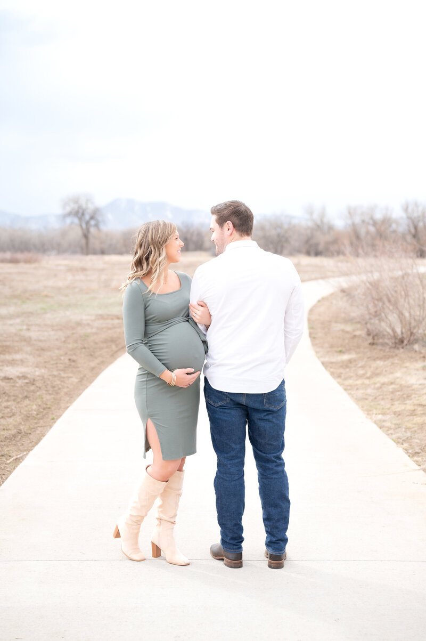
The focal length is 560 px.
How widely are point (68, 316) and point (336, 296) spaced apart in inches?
332

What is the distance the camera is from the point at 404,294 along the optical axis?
951 cm

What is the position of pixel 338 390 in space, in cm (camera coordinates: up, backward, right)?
(-87, -693, 155)

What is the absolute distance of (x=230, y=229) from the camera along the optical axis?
2928 millimetres

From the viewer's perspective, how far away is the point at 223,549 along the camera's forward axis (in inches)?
119

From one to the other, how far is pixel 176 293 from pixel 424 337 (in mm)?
8282

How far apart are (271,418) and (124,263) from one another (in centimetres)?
4516

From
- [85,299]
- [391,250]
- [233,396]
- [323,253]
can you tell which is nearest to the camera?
[233,396]

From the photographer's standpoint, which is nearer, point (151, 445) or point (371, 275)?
point (151, 445)

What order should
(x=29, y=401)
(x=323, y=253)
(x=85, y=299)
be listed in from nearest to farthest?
(x=29, y=401) < (x=85, y=299) < (x=323, y=253)

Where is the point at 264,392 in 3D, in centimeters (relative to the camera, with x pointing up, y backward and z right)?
(-37, -289, 26)

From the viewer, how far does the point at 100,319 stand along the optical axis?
588 inches

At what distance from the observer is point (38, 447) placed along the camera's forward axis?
484cm

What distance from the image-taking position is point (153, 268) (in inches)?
114

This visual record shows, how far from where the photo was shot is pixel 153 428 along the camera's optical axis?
2.96 metres

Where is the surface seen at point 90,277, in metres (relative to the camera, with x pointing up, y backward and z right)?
(2.38, -31.08, -6.75)

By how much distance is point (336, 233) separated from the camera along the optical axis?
6544 cm

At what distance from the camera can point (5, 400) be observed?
689 cm

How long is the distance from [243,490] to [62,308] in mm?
15115

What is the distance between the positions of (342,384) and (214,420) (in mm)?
5220

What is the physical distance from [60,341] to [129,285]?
359 inches

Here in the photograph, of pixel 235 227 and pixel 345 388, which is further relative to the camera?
pixel 345 388

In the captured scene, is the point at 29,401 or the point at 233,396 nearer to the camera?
the point at 233,396
